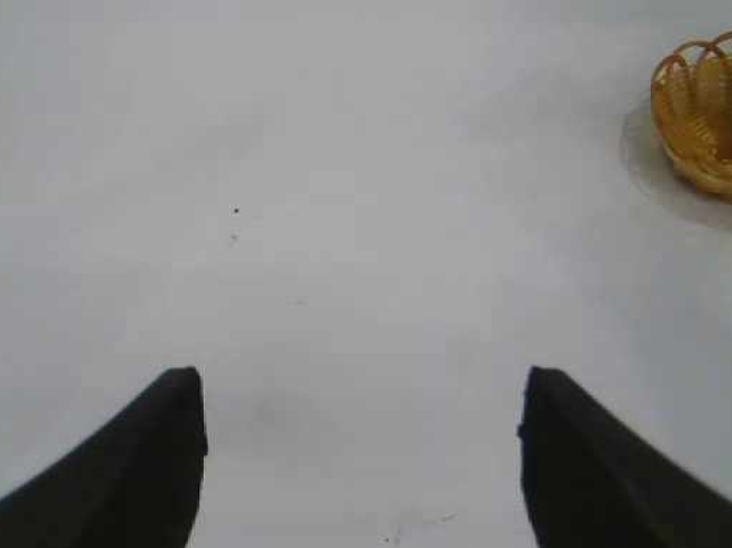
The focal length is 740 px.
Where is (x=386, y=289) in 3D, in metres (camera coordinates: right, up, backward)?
(0.010, -0.008, -0.359)

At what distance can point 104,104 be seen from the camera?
43.6cm

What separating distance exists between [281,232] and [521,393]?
0.475ft

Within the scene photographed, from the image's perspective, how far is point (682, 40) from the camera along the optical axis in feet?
1.50

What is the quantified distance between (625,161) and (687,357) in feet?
0.40

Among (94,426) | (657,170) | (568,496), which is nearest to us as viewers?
(568,496)

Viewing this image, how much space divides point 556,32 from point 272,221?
22.7cm

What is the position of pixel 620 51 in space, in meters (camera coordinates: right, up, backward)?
(0.157, 0.137, -0.454)

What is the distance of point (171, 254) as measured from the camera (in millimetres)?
373

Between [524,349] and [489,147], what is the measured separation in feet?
0.42

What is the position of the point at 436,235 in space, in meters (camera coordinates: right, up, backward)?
(0.036, 0.020, -0.377)

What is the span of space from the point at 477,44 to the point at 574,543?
1.329ft

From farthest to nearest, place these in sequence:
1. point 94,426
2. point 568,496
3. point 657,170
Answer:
point 657,170 → point 94,426 → point 568,496

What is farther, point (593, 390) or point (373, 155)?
point (373, 155)

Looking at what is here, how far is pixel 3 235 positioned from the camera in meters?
0.38

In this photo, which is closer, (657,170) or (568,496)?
(568,496)

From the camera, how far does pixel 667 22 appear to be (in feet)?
1.54

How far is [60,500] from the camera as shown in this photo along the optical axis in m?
0.08

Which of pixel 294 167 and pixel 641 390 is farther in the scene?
pixel 294 167

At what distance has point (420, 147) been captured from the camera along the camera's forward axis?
1.352ft

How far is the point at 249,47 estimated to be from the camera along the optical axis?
46.3 cm

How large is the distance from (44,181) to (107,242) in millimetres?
60

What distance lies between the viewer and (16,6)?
49.2 cm
